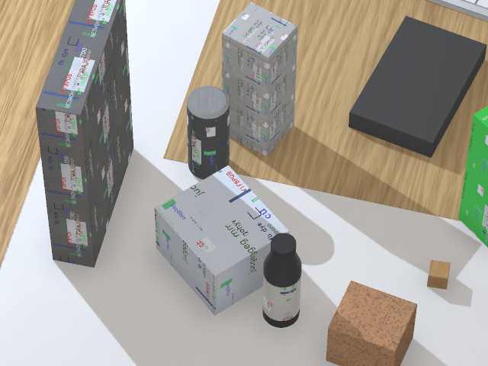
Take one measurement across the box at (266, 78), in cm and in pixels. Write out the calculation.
Real span ≈ 9.5 cm
Opposite edges: (221, 77), (295, 80)
Apparent span = sqrt((295 - 221)^2 + (80 - 77)^2) = 74 px
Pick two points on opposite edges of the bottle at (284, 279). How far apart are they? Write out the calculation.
Real span ≈ 4.5 cm
Opposite edges: (263, 279), (300, 280)
Apparent span = sqrt((300 - 263)^2 + (280 - 279)^2) = 37 px
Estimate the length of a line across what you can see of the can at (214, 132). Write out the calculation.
Real span ≈ 5.2 cm
Opposite edges: (187, 132), (229, 132)
Apparent span = 229 - 187 = 42 px
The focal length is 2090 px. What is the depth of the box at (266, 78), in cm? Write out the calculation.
Depth = focal length * real span / apparent span = 2090 * 9.5 / 74 = 268.3 cm
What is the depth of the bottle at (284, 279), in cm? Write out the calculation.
Depth = focal length * real span / apparent span = 2090 * 4.5 / 37 = 254.2 cm
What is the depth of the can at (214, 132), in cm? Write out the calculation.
Depth = focal length * real span / apparent span = 2090 * 5.2 / 42 = 258.8 cm
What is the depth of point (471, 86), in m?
2.795
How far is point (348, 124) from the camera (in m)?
2.754
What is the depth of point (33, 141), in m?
3.566
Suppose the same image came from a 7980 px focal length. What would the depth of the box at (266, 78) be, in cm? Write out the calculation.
Depth = focal length * real span / apparent span = 7980 * 9.5 / 74 = 1024.5 cm
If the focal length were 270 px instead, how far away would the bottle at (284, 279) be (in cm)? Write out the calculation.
Depth = focal length * real span / apparent span = 270 * 4.5 / 37 = 32.8 cm
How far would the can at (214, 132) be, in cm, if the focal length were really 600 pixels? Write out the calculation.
Depth = focal length * real span / apparent span = 600 * 5.2 / 42 = 74.3 cm
